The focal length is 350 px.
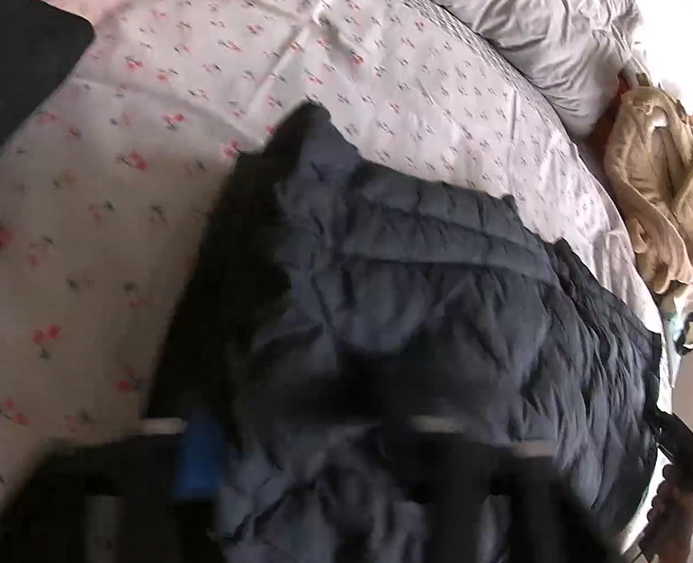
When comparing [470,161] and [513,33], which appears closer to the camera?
[470,161]

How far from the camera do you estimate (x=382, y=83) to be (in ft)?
0.884

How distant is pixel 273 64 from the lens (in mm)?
223

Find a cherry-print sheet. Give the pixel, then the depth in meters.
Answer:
(197, 61), 0.198 meters

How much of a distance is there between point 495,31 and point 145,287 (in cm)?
75.7

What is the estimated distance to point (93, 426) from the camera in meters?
0.108

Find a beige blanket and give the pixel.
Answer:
(670, 185)

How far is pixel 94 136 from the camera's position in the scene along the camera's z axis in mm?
150

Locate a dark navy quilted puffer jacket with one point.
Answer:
(422, 280)

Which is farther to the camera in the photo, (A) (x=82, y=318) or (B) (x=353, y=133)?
(B) (x=353, y=133)

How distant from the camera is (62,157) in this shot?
0.135 metres

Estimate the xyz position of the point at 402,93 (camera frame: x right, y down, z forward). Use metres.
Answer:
(0.056, -0.171, 0.280)

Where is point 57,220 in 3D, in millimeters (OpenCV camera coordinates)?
(-143, -31, 126)

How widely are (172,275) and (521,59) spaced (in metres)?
0.793

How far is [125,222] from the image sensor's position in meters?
0.146

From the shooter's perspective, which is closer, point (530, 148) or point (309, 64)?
point (309, 64)

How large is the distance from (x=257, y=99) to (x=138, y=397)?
19.8cm

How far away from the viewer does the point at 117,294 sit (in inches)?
5.27

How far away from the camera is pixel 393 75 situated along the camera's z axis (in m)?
0.282

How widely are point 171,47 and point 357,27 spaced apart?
188 millimetres
